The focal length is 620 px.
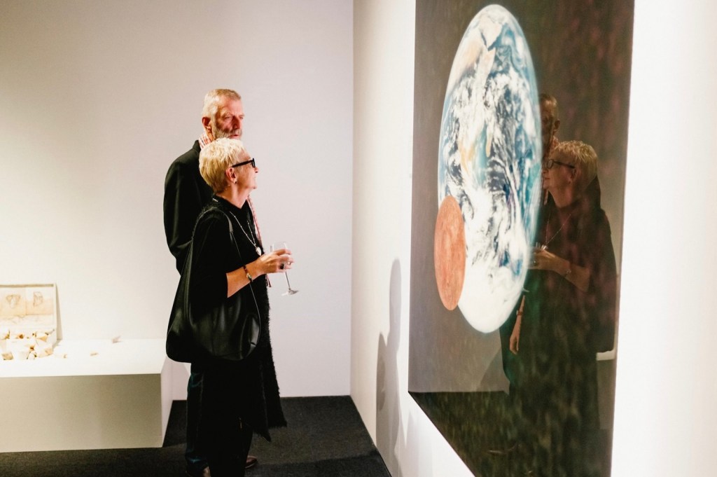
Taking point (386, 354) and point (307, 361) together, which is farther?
point (307, 361)

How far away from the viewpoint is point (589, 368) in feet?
3.62

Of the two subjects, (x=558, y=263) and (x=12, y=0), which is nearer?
(x=558, y=263)

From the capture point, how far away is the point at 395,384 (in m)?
2.78

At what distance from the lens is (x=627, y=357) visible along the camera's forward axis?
1063 mm

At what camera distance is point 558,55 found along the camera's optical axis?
121 centimetres

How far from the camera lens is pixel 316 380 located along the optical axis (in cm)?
402

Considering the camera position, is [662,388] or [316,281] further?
[316,281]

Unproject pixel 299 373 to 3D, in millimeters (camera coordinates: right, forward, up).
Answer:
(-379, 4000, -866)

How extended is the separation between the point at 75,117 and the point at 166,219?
4.31 feet

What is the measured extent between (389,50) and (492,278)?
1.60m

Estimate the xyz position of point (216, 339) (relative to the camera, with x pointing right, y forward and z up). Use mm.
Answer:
(-505, 2225, -359)

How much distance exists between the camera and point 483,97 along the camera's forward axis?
1619mm

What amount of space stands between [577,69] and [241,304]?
1509mm

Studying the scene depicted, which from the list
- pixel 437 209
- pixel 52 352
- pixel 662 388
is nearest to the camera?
pixel 662 388

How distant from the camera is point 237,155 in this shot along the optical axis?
230 centimetres

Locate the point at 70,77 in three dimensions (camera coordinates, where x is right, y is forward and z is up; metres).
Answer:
(-1.67, 3.61, 0.93)

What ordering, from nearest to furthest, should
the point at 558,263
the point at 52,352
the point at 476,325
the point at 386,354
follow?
1. the point at 558,263
2. the point at 476,325
3. the point at 386,354
4. the point at 52,352

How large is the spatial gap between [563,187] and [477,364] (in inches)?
26.1

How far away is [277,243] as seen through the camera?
230 centimetres

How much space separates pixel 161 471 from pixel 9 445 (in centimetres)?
83

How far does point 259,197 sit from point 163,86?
2.82 feet

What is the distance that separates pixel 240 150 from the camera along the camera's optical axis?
232 centimetres
